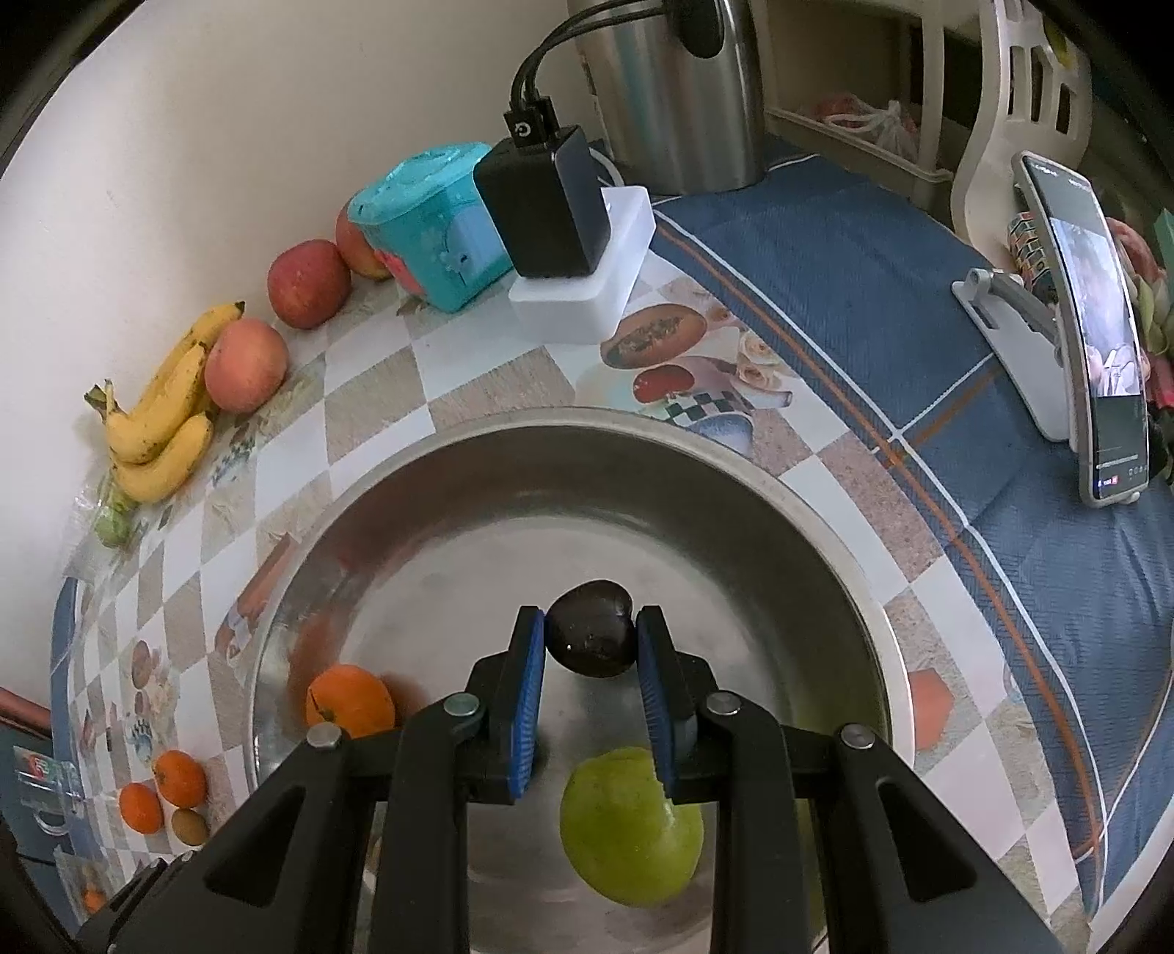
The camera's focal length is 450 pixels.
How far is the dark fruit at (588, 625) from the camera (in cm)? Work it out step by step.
True size ≈ 2.6 cm
Edges: (584, 583), (594, 677)
Size in pixels = sqrt((594 - 584)^2 + (677 - 583)^2) = 95 px
Depth = focal length * true size / size in pixels = 450 * 2.6 / 95 = 12.3 cm
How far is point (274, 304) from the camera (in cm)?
26.4
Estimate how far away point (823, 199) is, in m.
0.23
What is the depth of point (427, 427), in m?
0.21
